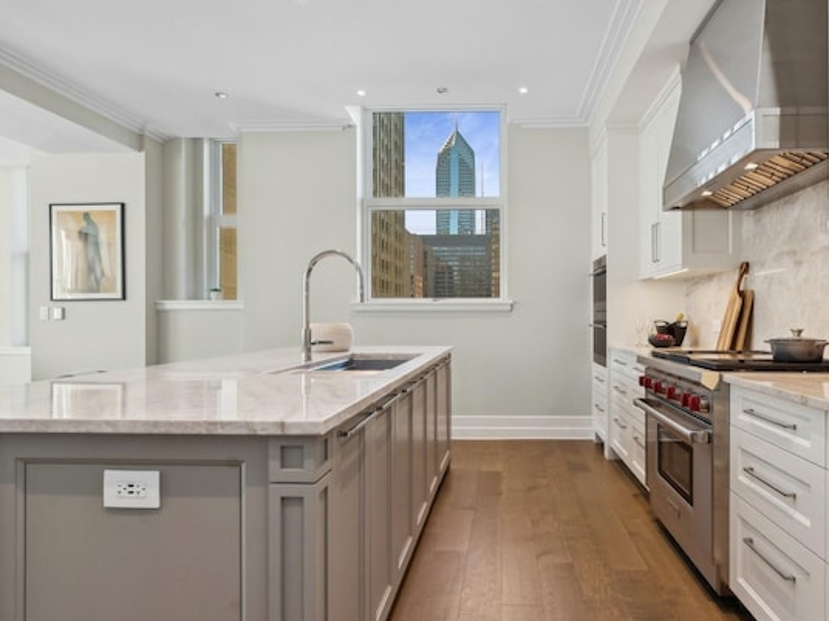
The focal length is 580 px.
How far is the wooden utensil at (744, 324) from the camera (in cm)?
326.8
